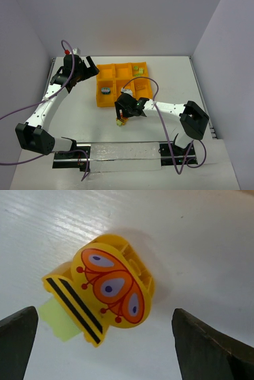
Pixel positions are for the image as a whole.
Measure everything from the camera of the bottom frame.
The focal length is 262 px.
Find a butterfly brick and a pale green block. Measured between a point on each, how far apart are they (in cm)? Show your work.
Butterfly brick: at (111, 287), depth ≈ 17.0 cm
Pale green block: at (61, 323), depth ≈ 19.0 cm
Difference in the image plane ≈ 4.5 cm
Depth difference = 19.0 - 17.0 = 2.0 cm
Total distance = √(difference in the image plane² + depth difference²) = √(4.5² + 2.0²) = 4.9 cm
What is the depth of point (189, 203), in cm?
17.1
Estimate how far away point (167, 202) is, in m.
0.17
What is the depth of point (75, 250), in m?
0.20
